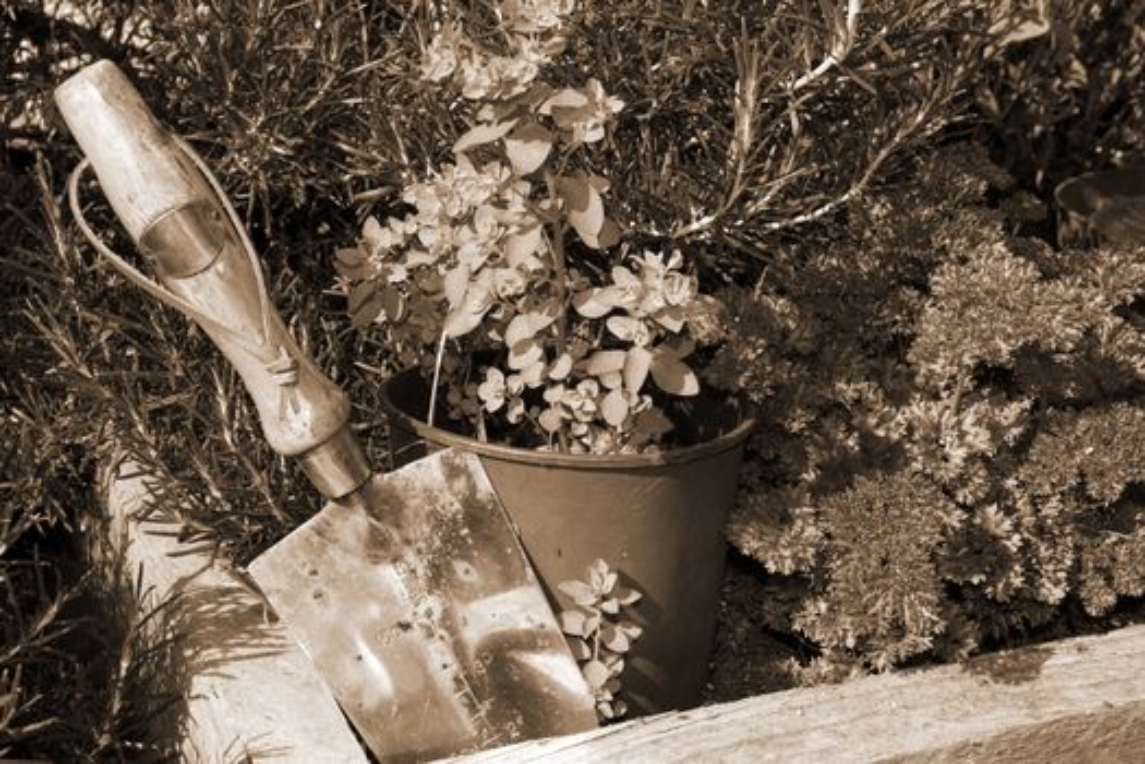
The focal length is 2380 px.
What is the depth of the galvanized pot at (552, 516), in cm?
83.4
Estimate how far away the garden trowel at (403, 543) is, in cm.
83.5
